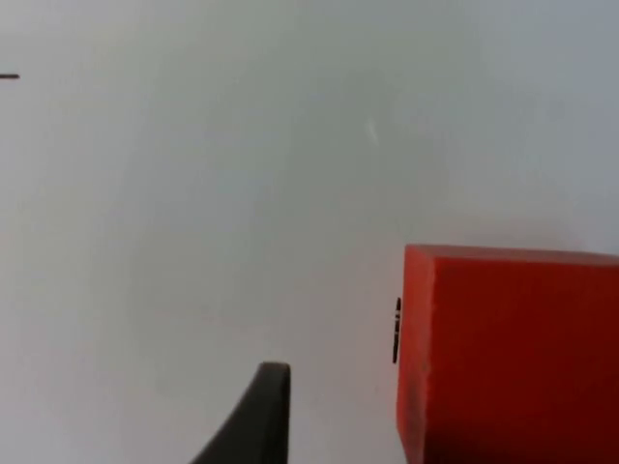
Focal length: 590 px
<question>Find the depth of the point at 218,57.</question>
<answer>17.0 centimetres</answer>
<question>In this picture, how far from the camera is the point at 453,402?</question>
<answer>11.4 centimetres</answer>
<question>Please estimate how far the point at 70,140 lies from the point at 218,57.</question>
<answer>5.0 centimetres</answer>
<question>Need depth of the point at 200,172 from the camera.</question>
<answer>17.1 centimetres</answer>
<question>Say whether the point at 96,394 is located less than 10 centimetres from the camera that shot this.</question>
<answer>no</answer>
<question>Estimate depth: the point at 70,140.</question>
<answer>17.4 centimetres</answer>
